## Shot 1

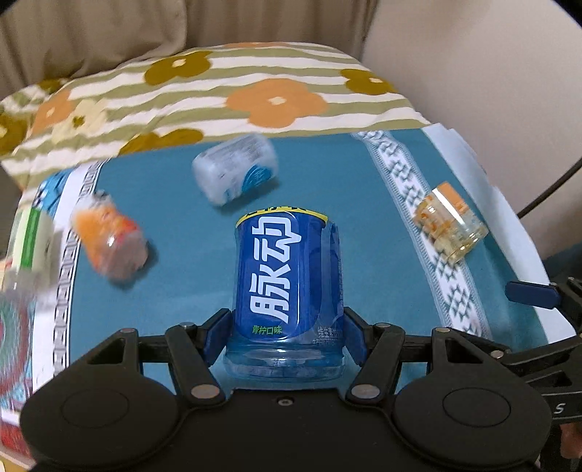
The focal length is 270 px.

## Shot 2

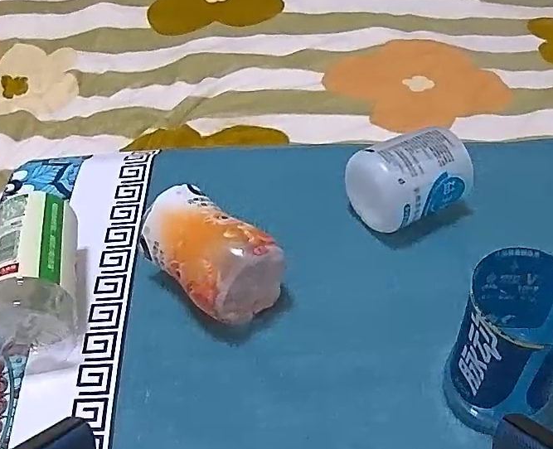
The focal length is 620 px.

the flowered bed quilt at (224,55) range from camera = 102 centimeters
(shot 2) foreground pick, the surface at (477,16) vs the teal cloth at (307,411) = the teal cloth at (307,411)
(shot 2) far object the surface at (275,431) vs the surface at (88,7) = the surface at (88,7)
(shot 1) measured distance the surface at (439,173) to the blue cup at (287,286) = 36 centimeters
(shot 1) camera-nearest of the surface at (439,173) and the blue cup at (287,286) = the blue cup at (287,286)
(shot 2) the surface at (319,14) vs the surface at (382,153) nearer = the surface at (382,153)
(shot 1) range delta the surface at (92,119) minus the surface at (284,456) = 61 centimeters
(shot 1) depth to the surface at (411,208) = 32 centimeters
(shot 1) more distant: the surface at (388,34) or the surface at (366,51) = the surface at (366,51)
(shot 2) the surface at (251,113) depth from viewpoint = 89 centimeters
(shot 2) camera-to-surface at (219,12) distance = 112 centimeters
